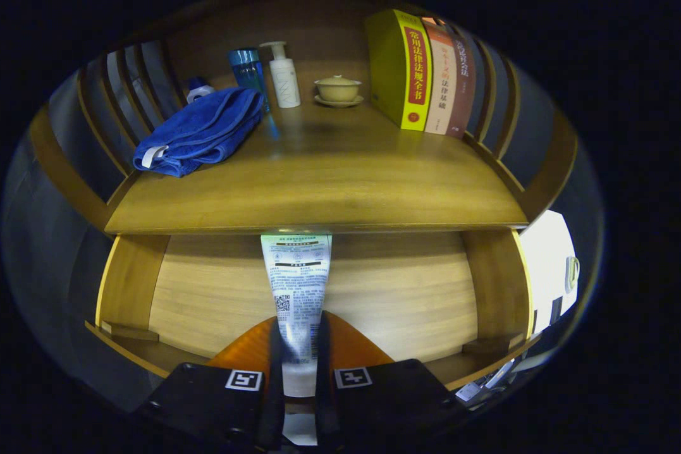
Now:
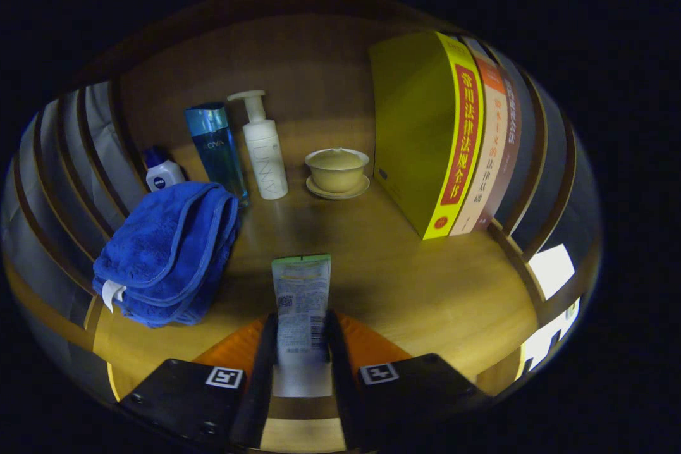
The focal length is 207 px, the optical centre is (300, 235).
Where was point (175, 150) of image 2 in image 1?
[212, 79]
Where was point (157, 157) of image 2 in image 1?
[199, 82]
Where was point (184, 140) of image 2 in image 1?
[221, 72]
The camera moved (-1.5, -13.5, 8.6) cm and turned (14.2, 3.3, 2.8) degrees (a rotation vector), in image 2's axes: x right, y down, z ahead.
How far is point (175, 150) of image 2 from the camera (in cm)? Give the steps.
Same point in image 1: (212, 79)
Lens distortion: too large to triangulate
Depth by eye ≈ 27.8 cm
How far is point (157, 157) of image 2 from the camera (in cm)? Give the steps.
Same point in image 1: (199, 82)
Lens distortion: too large to triangulate
Depth by eye ≈ 25.2 cm
